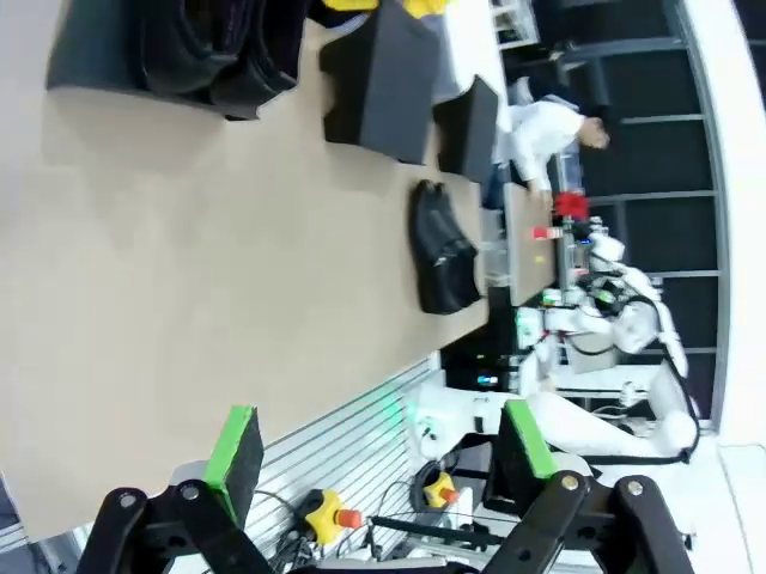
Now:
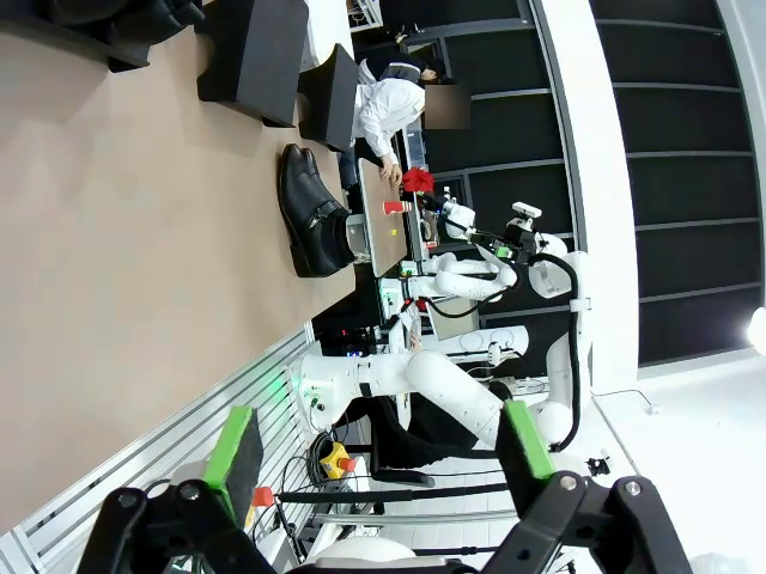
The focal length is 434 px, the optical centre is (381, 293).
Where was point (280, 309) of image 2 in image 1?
[399, 344]
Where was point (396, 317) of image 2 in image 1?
[531, 348]
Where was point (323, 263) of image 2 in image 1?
[447, 302]
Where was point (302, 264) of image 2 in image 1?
[427, 300]
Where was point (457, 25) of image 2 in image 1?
[611, 44]
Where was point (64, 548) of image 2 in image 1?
hidden
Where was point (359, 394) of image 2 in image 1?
[472, 427]
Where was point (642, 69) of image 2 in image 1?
out of view
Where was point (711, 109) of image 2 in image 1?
out of view
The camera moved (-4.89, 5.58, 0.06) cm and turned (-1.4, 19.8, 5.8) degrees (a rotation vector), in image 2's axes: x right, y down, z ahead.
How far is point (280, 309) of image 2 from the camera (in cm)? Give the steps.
Match in image 1: (399, 344)
Lens distortion: small
Without the rotation = (399, 344) rotated by (1.4, -19.8, -5.8) degrees = (250, 341)
Shift in y = 341 - 309 = 32 px
Pixels from centre = 341 - 293 = 48 px
Depth = (focal length * move down - pixels from centre * move ahead) / shift = (434 * 5.58 - 48 * 0.06) / 32 = (2421.72 - 2.88) / 32 = 2418.84 / 32 = 75.6 cm
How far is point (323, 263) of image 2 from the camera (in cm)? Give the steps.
Match in image 1: (447, 302)
Lens distortion: small
Without the rotation = (447, 302) rotated by (1.4, -19.8, -5.8) degrees = (296, 292)
Shift in y = 292 - 263 = 29 px
Pixels from centre = 292 - 293 = -1 px
Depth = (focal length * move down - pixels from centre * move ahead) / shift = (434 * 5.58 - (-1) * 0.06) / 29 = (2421.72 - (-0.06)) / 29 = 2421.78 / 29 = 83.5 cm
